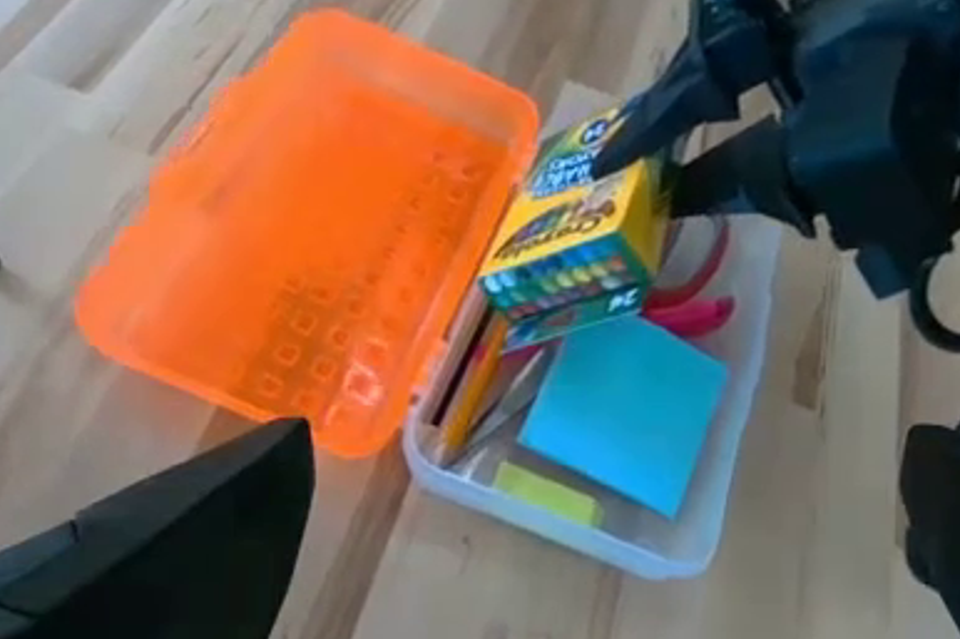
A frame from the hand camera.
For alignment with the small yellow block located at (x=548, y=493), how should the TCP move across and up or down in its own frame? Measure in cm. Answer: It's 1.3 cm to the left and 13.1 cm down in the gripper's frame.
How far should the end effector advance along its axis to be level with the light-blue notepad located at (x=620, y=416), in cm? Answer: Something like 22.3 cm.
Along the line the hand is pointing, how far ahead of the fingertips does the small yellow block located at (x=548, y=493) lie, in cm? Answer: About 20.4 cm.
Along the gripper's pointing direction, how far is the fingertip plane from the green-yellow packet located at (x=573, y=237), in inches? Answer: That'd be 8.0 in.
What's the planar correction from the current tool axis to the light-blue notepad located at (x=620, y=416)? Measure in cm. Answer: To center the light-blue notepad located at (x=620, y=416) on the tool axis, the gripper moves 1.9 cm to the right and 10.4 cm down.
